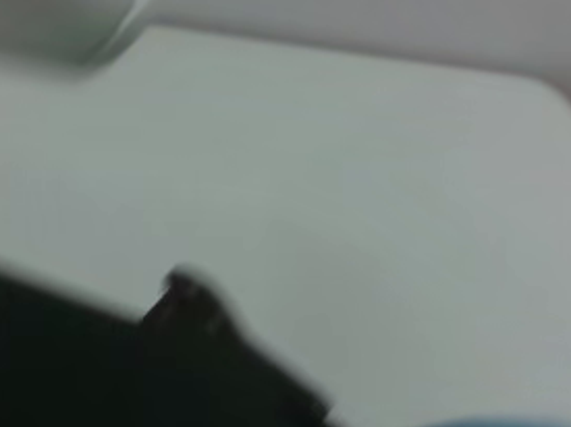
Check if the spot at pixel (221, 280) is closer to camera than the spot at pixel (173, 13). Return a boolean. true
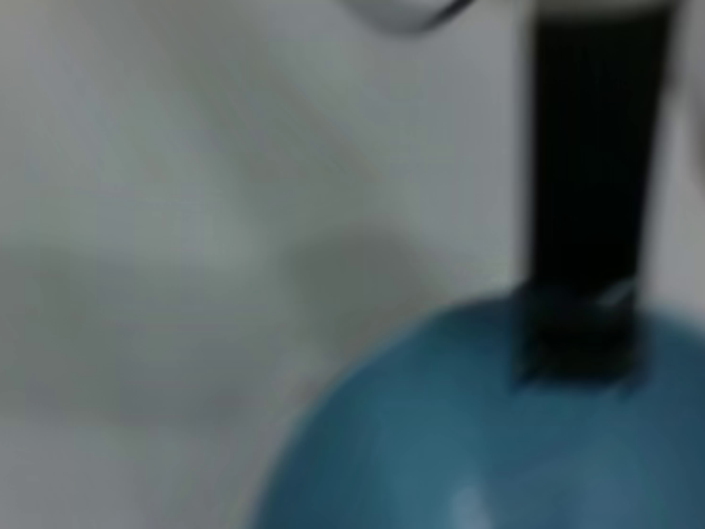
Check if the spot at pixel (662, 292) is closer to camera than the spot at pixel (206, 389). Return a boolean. false
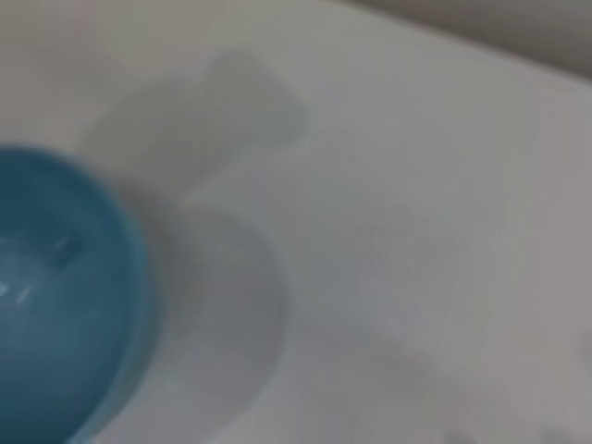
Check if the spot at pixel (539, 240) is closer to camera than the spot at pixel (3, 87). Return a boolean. true
